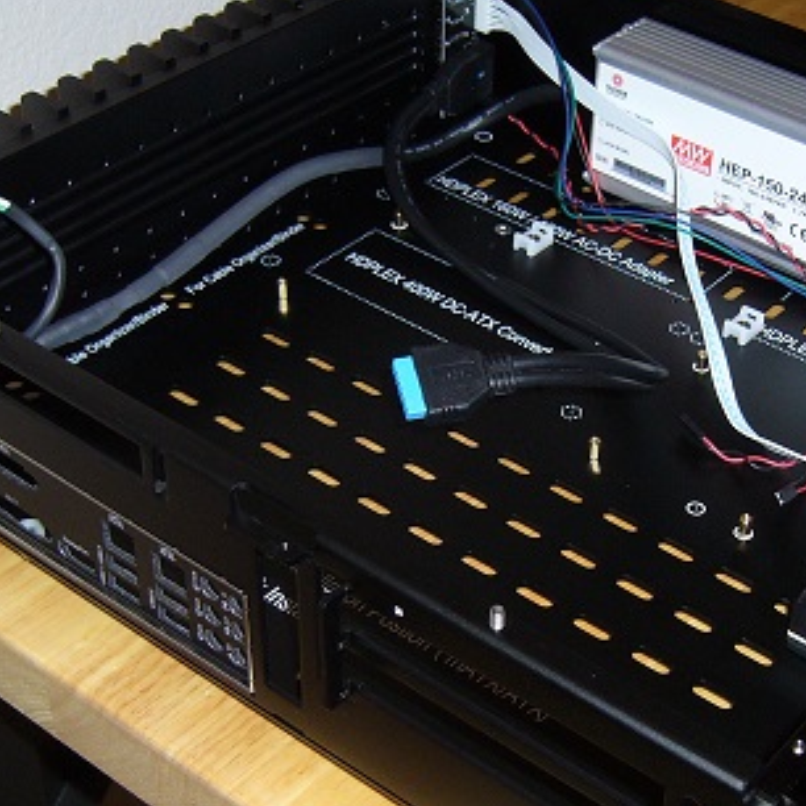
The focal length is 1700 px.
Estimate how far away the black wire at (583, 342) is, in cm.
71.3
